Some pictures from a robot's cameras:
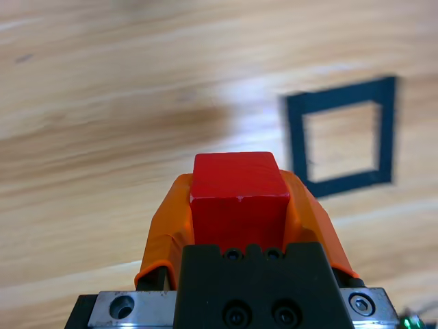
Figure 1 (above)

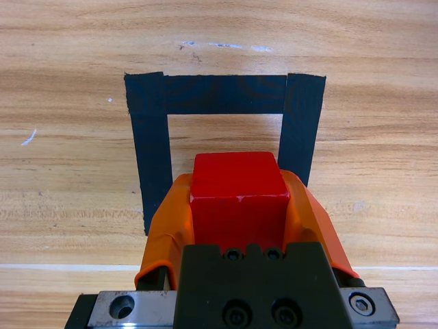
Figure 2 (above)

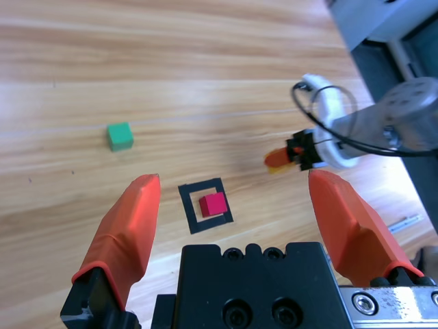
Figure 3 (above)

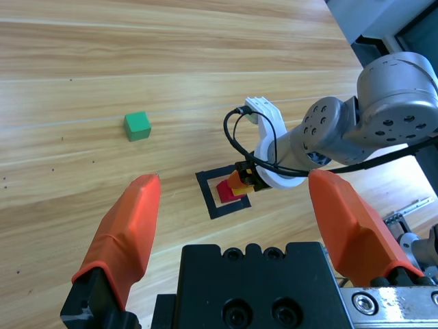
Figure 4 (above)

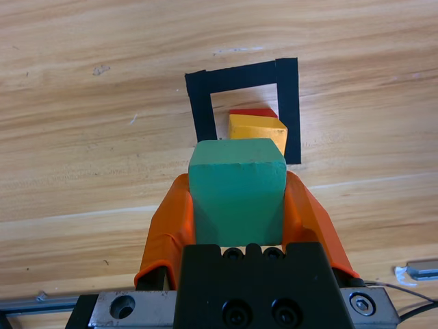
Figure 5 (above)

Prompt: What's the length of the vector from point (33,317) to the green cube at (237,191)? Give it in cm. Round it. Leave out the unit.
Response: 41

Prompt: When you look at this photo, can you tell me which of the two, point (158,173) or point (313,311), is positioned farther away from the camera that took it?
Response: point (158,173)

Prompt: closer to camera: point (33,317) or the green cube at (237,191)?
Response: green cube at (237,191)

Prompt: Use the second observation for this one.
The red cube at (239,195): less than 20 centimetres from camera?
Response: yes

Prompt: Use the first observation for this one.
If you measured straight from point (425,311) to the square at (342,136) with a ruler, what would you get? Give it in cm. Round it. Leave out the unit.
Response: 26

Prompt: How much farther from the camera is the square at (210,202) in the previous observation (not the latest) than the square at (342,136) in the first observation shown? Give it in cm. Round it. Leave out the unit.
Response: 32

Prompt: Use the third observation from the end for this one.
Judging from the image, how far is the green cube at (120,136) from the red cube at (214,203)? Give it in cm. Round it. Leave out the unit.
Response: 22

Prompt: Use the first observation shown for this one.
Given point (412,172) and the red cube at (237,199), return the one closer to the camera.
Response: red cube at (237,199)

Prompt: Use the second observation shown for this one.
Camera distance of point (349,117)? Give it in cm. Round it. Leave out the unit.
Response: 15

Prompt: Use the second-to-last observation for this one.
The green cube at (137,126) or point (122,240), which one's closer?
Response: point (122,240)

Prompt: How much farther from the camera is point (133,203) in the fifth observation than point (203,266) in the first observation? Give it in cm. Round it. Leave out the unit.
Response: 23

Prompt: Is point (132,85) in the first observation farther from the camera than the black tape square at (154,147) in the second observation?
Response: yes

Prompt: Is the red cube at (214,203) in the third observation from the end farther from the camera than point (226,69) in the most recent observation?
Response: yes

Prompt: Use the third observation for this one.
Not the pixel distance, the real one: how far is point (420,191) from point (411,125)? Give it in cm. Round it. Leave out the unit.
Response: 237

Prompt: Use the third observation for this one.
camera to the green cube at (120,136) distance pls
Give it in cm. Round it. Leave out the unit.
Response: 51

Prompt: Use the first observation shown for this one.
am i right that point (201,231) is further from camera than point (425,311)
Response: no

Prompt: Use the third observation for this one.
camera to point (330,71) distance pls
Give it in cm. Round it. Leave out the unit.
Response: 91

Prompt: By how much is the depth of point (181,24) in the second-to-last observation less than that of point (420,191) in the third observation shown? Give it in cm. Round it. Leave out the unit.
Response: 147

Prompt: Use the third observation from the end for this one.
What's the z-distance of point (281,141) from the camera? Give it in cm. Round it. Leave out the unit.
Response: 72

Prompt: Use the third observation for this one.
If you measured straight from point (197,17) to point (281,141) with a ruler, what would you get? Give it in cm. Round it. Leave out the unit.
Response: 42

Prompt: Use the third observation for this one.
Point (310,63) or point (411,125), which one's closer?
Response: point (411,125)

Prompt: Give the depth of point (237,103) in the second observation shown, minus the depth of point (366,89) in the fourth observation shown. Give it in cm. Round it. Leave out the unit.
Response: -13

